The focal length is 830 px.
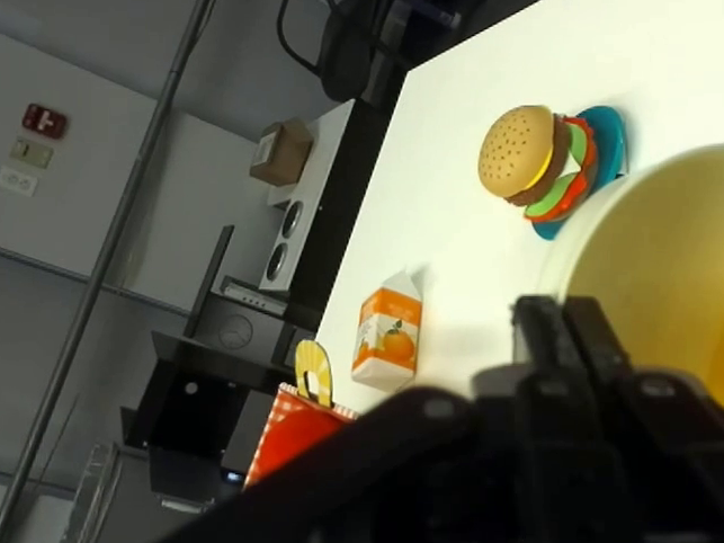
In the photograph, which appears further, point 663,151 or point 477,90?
point 477,90

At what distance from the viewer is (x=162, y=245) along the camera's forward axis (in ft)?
9.177

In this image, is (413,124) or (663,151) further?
(413,124)

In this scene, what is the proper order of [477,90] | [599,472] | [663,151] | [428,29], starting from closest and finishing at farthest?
[599,472] → [663,151] → [477,90] → [428,29]

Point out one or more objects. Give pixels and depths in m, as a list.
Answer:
- cream bowl (668, 219): 0.190 m
- toy burger (538, 158): 0.524 m

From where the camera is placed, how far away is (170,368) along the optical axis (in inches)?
97.16

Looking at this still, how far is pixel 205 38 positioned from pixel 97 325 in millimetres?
1049

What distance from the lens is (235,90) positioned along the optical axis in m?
2.944

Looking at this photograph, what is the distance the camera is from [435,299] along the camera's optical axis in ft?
2.301

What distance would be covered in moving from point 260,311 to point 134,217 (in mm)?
518

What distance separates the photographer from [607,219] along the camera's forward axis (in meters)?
0.184

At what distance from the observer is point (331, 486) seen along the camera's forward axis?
10.5 cm

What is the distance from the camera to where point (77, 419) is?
2.748 m

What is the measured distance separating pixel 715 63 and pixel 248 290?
2.241 m

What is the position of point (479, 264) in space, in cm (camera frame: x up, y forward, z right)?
(0.6, 65.3, 9.3)

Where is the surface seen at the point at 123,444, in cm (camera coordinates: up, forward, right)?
(-50.6, 248.4, -69.9)

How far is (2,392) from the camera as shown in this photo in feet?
8.751

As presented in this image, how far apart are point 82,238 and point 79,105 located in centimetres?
42.6
